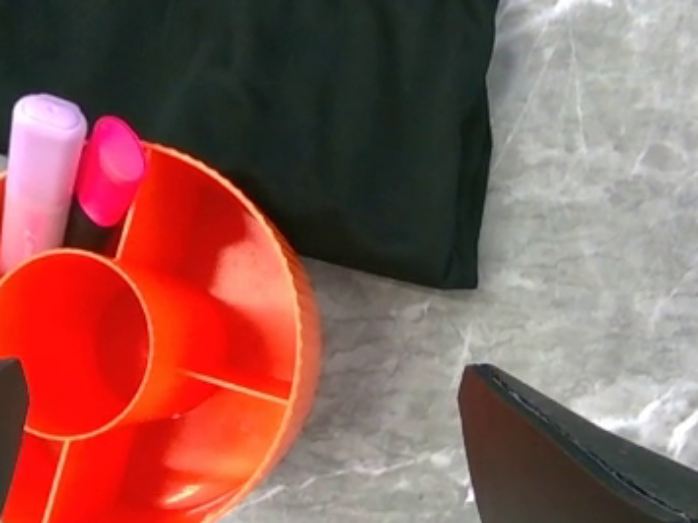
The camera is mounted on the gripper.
[request] From the jaws, how far left or right is the round orange plastic tub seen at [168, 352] in centimetres?
[reply] 2.7 cm left, more or less.
[request] How much does the wrist need to advance for the fingertips to be even with the round orange plastic tub in centimetres?
[reply] Around 6.5 cm to go.
[request] How far forward of the tool tip is the pink marker seen at [50, 126], along the tool axis in centimetres?
[reply] 11.6 cm.
[request] to reach the pink marker seen at [50, 126] do the jaws go right? Yes or no?
[reply] No
